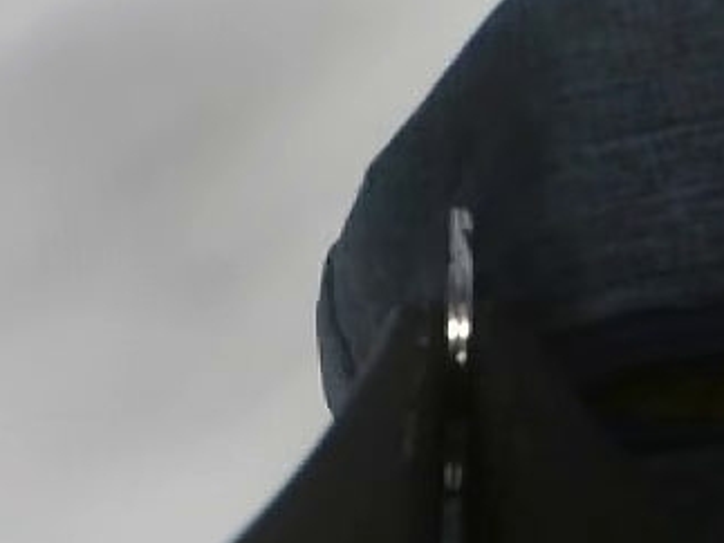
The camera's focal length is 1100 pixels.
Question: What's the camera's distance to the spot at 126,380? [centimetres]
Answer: 32.4 cm

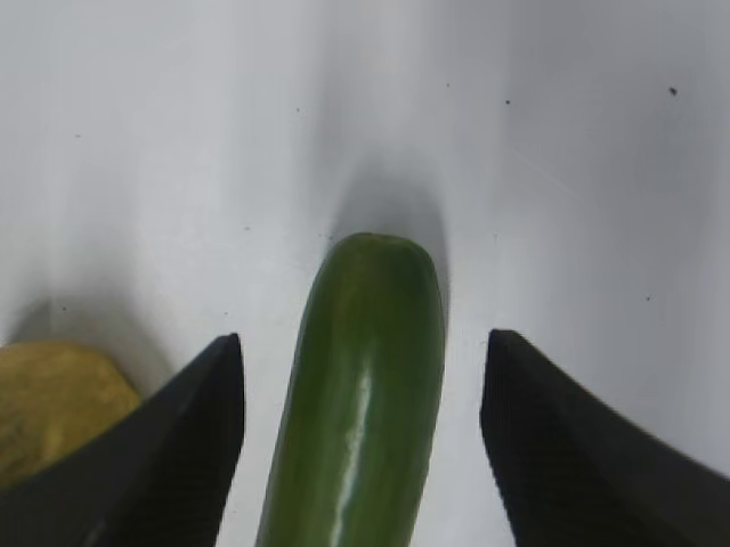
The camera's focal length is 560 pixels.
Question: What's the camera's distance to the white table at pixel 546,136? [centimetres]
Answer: 16.8 cm

